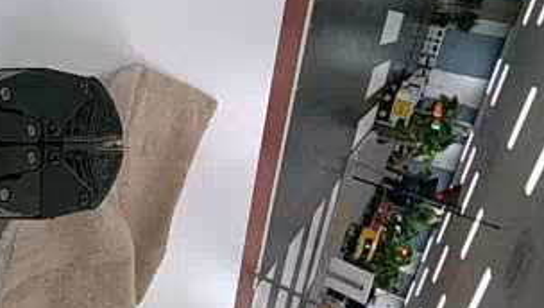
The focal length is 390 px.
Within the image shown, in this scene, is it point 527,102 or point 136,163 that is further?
point 527,102

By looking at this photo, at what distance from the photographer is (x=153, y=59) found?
1.223 ft

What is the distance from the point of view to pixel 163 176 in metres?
0.41

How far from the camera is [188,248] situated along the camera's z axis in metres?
0.56

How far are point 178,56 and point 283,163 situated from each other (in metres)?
3.22

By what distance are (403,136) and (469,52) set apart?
662.9cm

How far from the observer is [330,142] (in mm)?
5239

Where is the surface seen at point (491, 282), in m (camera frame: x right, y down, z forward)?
(3.431, 2.008, 6.270)

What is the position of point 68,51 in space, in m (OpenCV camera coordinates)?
(-0.156, -0.079, 0.287)

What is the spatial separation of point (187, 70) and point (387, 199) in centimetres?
1355.9

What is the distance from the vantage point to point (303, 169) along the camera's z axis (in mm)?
4384

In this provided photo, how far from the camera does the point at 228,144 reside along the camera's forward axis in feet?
1.87

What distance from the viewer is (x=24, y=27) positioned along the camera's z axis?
9.92 inches

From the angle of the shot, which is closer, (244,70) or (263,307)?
(244,70)

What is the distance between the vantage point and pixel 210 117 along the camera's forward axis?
461mm

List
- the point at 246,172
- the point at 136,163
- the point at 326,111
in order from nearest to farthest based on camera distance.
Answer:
the point at 136,163
the point at 246,172
the point at 326,111

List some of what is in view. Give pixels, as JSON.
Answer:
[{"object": "towel", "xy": [65, 280]}]

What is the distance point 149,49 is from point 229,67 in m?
0.15
